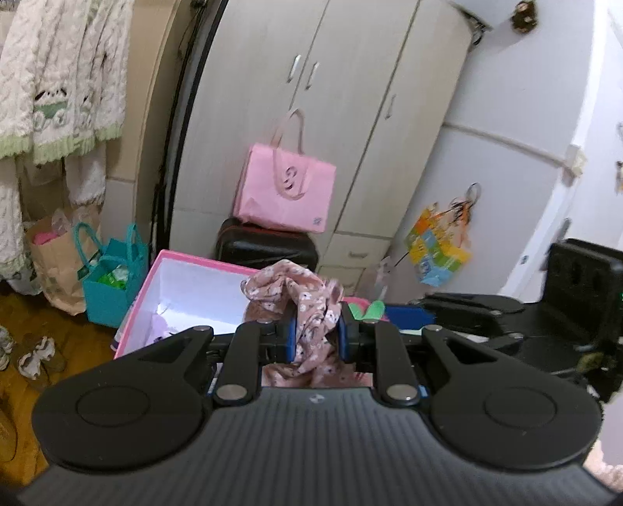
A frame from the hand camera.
Prompt: For this image, is the spot at x=141, y=100 less than 2000 millimeters away from the camera?
Response: yes

Prompt: For this image, is the spot at x=456, y=229 less than 440 millimeters away from the camera?
Response: no

Prompt: For this image, is the spot at x=338, y=188 less than 1600 millimeters away from the camera?
Response: yes

Prompt: For this image, is the spot at x=558, y=297 less than 100 millimeters away from the camera?
Response: no

